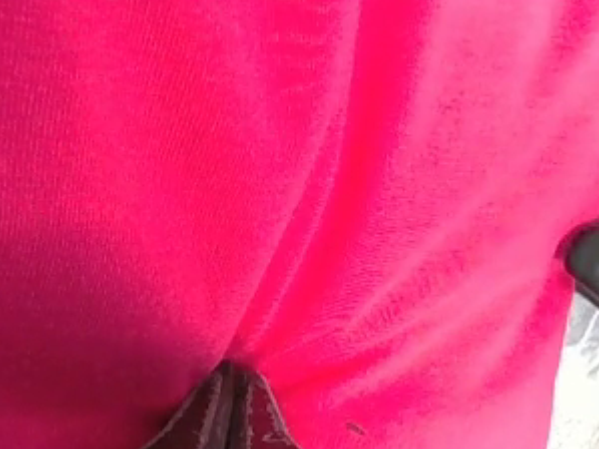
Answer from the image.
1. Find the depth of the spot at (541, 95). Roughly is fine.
18 centimeters
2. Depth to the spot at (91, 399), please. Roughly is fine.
12 centimeters
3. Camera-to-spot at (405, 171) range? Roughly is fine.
15 centimeters
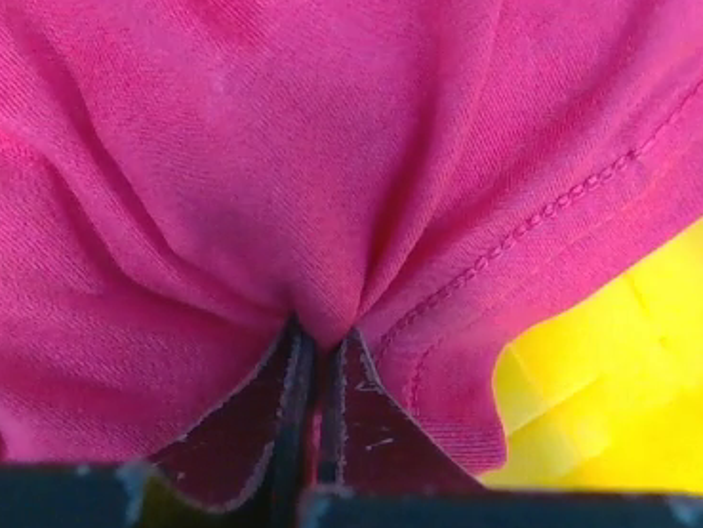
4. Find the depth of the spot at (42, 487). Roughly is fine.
3 centimeters
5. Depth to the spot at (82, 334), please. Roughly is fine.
14 centimeters
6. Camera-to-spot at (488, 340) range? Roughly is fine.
15 centimeters
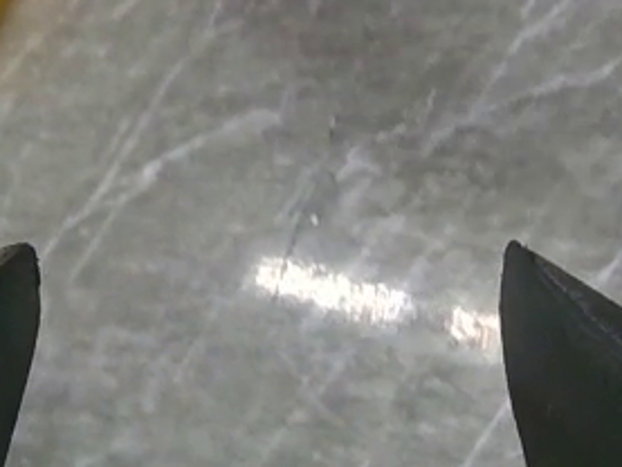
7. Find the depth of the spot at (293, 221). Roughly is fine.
48 centimeters
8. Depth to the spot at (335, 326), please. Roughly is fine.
45 centimeters
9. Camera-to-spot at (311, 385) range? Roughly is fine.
45 centimeters
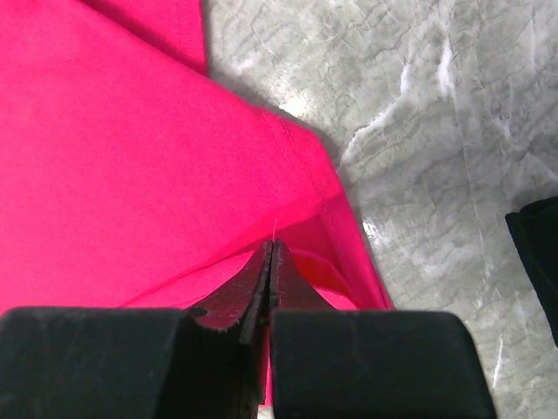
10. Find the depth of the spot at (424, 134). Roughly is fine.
15 centimeters
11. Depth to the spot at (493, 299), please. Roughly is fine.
17 centimeters
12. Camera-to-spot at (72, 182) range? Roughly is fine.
23 centimeters
